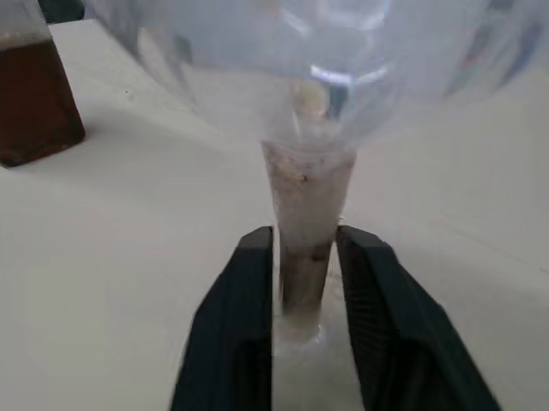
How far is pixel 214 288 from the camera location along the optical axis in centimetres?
6.9

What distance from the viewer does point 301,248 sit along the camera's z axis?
8.4 cm

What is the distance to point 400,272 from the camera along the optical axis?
0.231ft

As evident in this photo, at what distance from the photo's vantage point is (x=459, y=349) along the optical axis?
0.203 feet

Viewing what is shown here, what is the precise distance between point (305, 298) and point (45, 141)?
8.28 inches

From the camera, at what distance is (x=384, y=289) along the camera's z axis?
67 mm

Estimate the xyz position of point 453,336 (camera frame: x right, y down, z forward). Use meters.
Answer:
(0.035, 0.024, 0.062)

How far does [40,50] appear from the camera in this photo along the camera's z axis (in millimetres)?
202

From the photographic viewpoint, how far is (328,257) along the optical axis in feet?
0.298

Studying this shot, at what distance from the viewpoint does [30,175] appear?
8.41 inches

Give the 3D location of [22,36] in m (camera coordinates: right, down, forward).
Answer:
(-0.143, -0.102, 0.195)

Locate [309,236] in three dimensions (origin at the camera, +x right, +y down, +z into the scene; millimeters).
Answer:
(10, 7, 81)

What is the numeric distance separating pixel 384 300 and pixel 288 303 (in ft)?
0.126

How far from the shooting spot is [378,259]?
0.073 metres
